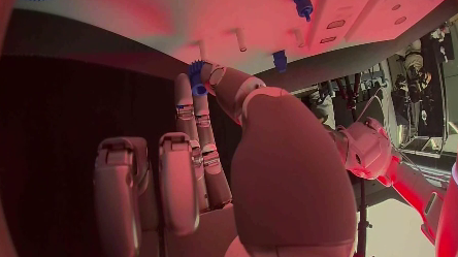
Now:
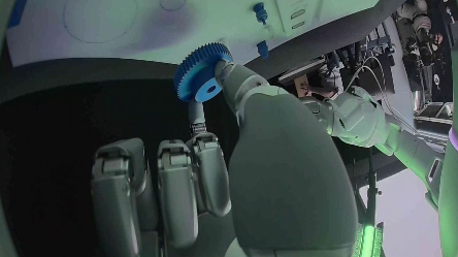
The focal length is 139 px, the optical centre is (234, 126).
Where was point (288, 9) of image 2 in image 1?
[331, 14]
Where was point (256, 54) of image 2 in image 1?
[270, 64]
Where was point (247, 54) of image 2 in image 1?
[261, 62]
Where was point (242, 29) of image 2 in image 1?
[267, 24]
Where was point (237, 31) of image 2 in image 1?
[260, 25]
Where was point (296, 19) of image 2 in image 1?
[331, 31]
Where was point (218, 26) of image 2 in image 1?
[239, 5]
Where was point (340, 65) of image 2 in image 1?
[333, 94]
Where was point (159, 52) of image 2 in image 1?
[142, 23]
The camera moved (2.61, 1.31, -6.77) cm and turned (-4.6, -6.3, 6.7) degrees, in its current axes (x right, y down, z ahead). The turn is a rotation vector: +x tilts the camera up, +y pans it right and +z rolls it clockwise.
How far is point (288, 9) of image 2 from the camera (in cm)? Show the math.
In image 1: (331, 14)
Lens distortion: too large to triangulate
Depth ≈ 15.5 cm
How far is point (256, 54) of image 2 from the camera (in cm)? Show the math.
In image 1: (270, 64)
Lens distortion: too large to triangulate
Depth ≈ 29.6 cm
